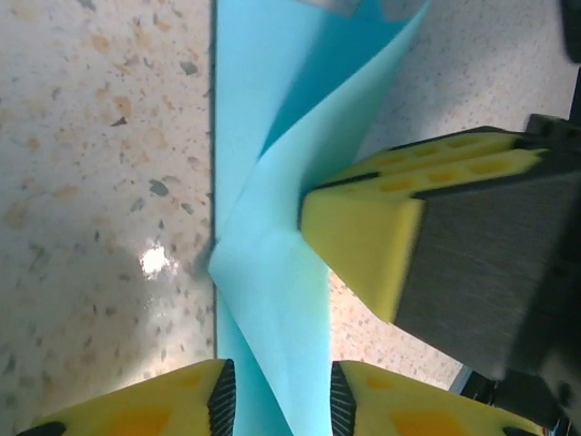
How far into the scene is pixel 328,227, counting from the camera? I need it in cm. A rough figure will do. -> 12
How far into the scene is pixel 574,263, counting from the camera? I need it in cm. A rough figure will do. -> 10
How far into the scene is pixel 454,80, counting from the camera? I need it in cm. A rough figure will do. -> 21
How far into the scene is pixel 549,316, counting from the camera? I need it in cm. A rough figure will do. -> 11
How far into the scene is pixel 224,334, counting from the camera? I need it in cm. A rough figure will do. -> 12
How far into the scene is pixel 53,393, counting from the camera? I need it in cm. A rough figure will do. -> 8
